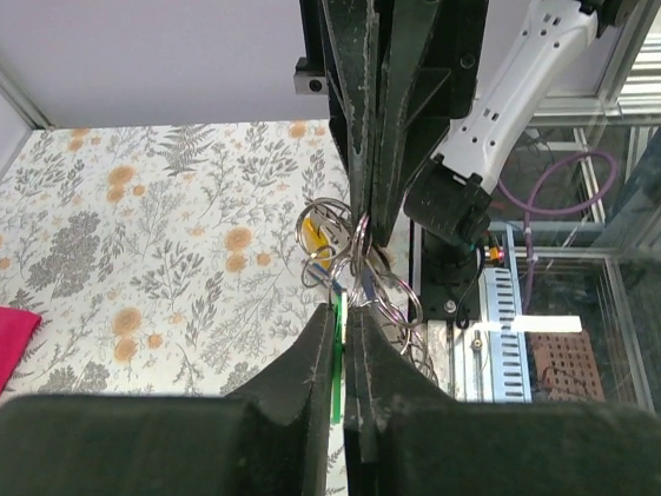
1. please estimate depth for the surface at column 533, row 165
Roughly 67.8 cm
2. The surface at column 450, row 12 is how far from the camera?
Roughly 16.1 cm
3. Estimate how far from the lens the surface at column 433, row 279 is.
Roughly 56.2 cm
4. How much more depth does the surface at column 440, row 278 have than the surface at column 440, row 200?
Roughly 8.8 cm
